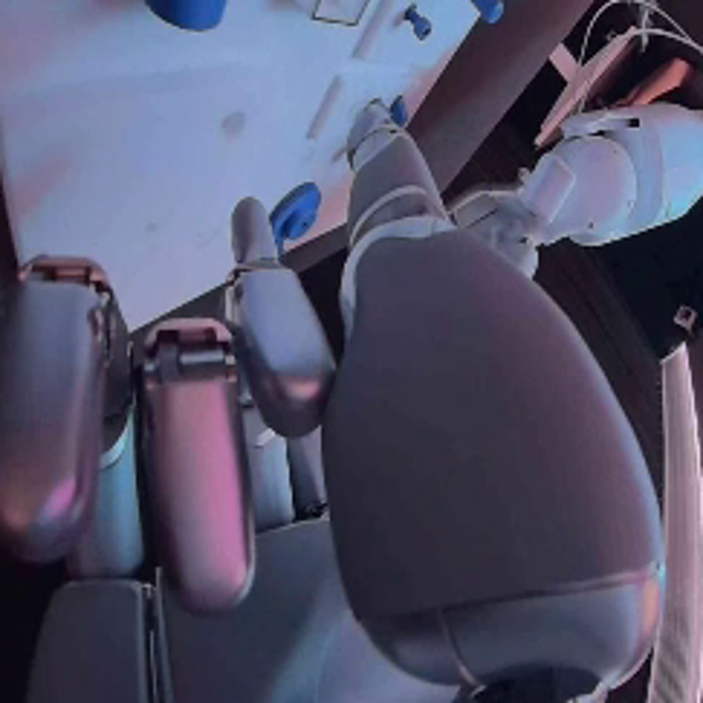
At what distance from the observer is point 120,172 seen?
0.578ft

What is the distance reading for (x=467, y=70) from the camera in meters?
0.41

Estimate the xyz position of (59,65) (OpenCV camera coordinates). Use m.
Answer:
(-0.117, -0.086, 0.109)

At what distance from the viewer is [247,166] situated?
264 millimetres

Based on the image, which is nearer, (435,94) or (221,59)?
(221,59)

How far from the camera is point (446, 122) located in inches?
20.30

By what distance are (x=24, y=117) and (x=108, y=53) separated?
42 mm

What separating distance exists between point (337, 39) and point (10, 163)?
19.8 cm

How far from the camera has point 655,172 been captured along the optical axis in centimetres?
31.0

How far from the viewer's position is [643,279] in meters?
2.53

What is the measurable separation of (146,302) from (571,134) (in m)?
0.44

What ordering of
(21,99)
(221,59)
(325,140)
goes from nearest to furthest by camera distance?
(21,99) < (221,59) < (325,140)

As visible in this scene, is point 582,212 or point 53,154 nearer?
point 53,154

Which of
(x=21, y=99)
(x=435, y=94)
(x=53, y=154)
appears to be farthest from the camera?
(x=435, y=94)

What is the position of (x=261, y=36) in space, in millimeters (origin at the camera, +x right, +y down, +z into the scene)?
(-49, -134, 176)

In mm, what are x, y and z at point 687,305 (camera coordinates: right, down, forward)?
(2719, -210, 2435)

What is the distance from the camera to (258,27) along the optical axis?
17.0 cm

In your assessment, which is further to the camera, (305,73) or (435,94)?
(435,94)

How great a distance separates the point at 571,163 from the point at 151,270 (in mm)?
384

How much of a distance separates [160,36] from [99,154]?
0.06m

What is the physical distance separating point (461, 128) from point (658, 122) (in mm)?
343

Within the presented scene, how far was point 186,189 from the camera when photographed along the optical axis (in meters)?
0.23

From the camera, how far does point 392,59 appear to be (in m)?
0.27
